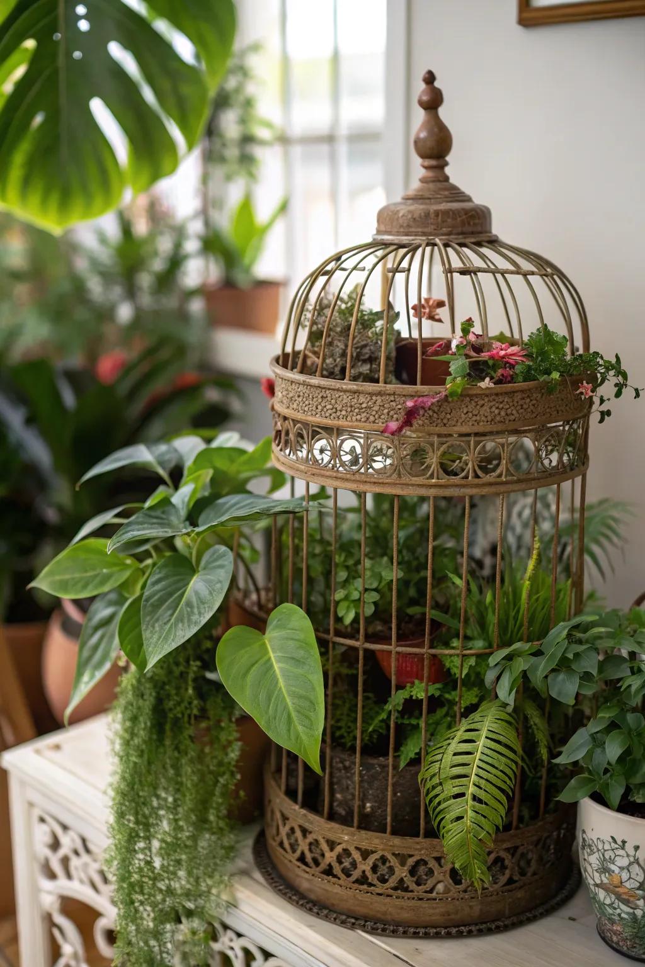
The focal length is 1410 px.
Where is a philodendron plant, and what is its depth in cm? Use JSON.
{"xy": [191, 582], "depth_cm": 106.0}
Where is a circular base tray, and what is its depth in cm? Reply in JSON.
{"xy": [399, 929], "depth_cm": 107.9}
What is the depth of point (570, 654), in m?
1.014
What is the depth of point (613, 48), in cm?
117.7
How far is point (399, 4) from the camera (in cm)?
132.6
